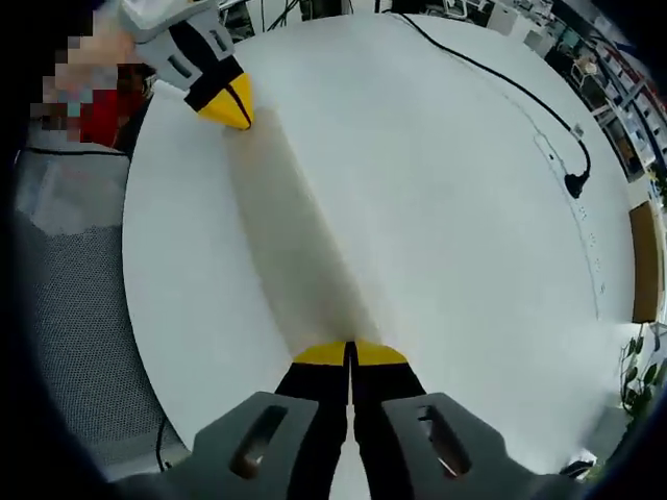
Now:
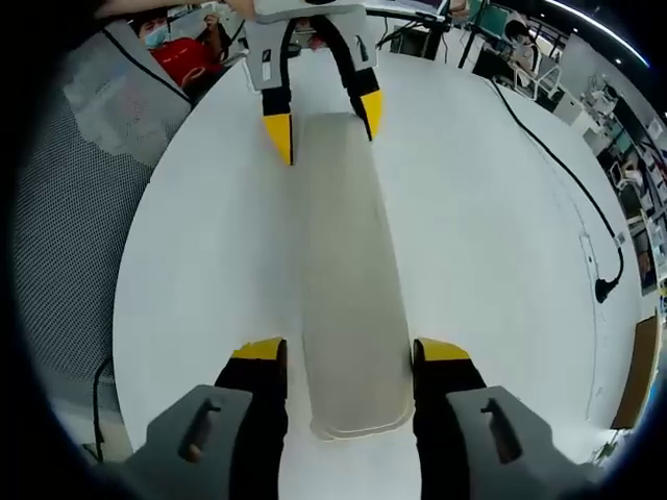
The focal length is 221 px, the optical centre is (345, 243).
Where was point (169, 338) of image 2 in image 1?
[187, 354]
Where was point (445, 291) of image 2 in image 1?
[387, 234]
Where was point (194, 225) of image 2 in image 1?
[171, 257]
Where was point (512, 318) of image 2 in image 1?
[469, 240]
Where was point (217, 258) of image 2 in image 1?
[197, 276]
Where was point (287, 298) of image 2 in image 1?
[256, 286]
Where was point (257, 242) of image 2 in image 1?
[220, 250]
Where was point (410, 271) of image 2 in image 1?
[348, 227]
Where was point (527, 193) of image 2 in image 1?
[461, 113]
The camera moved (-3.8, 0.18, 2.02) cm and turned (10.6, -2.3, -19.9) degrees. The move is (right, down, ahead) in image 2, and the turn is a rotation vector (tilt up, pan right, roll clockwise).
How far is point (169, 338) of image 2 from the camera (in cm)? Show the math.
Same point in image 1: (187, 354)
Lens distortion: too large to triangulate
Depth by eye: about 11.7 cm
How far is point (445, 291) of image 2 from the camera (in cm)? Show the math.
Same point in image 1: (387, 234)
Lens distortion: too large to triangulate
Depth by eye: about 14.6 cm
